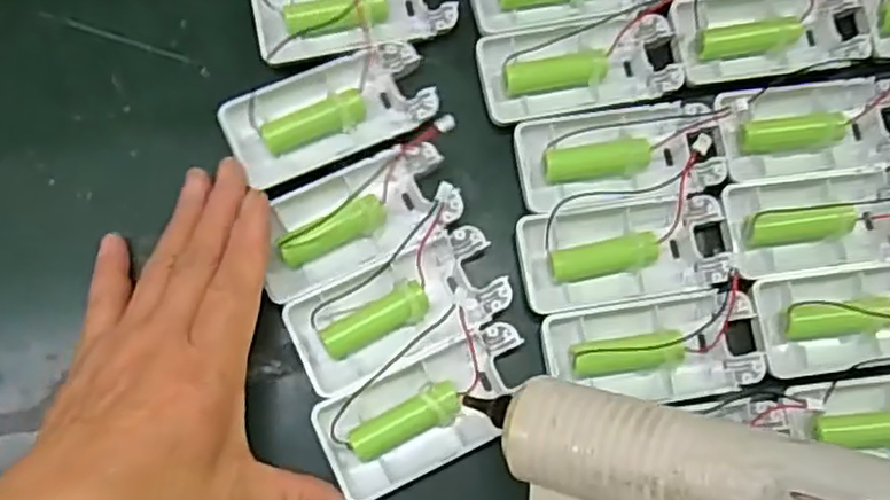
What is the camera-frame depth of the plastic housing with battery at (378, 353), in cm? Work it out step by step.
Edge pixels: (303, 368), (507, 276)
True size parallel to the image plane ≈ 10.0 cm
Size in the image = sqrt((507 - 303)^2 + (368 - 276)^2) = 224 px
Focal length ≈ 790 px
Depth = focal length * true size / size in the image = 790 * 10.0 / 224 = 35.3 cm
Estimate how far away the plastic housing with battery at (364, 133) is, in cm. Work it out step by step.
Edge pixels: (225, 137), (419, 59)
True size parallel to the image plane ≈ 9.8 cm
Size in the image = sqrt((419 - 225)^2 + (137 - 59)^2) = 209 px
Depth = focal length * true size / size in the image = 790 * 9.8 / 209 = 37.0 cm
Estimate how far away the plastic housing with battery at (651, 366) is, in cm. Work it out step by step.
Edge pixels: (547, 369), (753, 336)
True size parallel to the image plane ≈ 9.3 cm
Size in the image = sqrt((753 - 547)^2 + (369 - 336)^2) = 209 px
Depth = focal length * true size / size in the image = 790 * 9.3 / 209 = 35.2 cm
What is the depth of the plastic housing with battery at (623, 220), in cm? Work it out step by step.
Edge pixels: (518, 253), (722, 220)
True size parallel to the image plane ≈ 9.4 cm
Size in the image = sqrt((722 - 518)^2 + (253 - 220)^2) = 207 px
Depth = focal length * true size / size in the image = 790 * 9.4 / 207 = 35.9 cm
